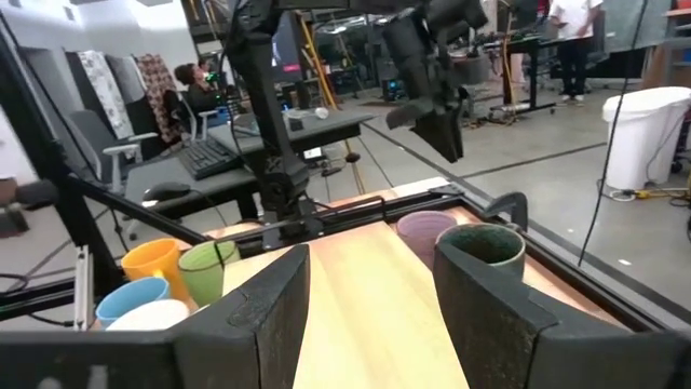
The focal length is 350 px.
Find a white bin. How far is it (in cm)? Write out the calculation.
Position in the image: (653, 107)
Edges: (633, 190), (660, 87)
Apparent size = sqrt((660 - 633)^2 + (190 - 87)^2) = 106 px
Real size: about 69.2 cm
Distance = focal length * real size / apparent size = 350 * 69.2 / 106 = 228.5 cm
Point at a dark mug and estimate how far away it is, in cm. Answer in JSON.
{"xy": [488, 241], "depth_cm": 44.9}
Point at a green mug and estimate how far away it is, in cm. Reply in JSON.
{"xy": [200, 266], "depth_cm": 53.7}
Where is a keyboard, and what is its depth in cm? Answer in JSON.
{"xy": [207, 160], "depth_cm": 114.1}
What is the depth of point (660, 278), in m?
1.61
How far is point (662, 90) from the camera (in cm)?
232.0
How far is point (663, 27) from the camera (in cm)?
349.4
